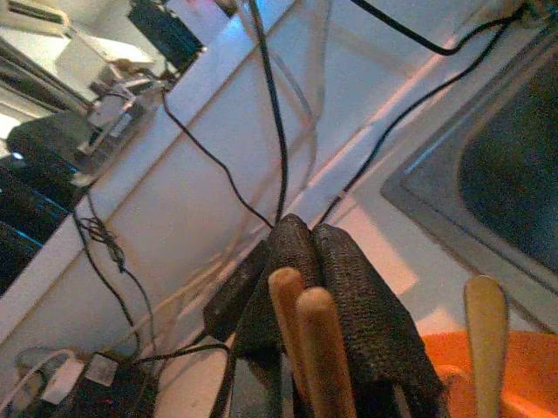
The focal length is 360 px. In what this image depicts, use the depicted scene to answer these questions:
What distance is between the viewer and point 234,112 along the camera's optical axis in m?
0.399

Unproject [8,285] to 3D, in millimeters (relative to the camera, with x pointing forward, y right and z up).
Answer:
(480, -373, -105)

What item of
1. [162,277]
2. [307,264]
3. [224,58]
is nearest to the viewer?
[307,264]

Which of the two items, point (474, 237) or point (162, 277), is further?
point (162, 277)

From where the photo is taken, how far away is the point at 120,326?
515 mm

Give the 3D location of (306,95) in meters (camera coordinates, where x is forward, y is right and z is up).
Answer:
(0.410, 0.030, 0.133)

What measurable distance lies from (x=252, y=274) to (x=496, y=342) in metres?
0.340

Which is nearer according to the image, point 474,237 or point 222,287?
point 474,237

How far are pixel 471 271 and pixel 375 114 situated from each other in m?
0.245

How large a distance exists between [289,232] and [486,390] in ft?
0.367

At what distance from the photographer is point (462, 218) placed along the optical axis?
0.304m

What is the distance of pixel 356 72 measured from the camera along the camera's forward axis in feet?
1.355

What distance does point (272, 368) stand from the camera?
0.061 metres

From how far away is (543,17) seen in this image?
0.373 meters

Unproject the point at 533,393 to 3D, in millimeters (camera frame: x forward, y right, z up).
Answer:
(182, 132, -96)

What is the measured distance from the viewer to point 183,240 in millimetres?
466

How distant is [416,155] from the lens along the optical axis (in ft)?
1.309

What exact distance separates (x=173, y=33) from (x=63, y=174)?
225 millimetres

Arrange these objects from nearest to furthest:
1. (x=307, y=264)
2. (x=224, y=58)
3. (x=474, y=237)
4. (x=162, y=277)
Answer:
(x=307, y=264), (x=474, y=237), (x=224, y=58), (x=162, y=277)

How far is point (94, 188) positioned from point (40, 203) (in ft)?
0.384

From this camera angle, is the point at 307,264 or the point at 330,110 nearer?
the point at 307,264

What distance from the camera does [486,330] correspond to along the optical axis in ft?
0.454

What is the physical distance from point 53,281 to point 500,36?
2.094ft
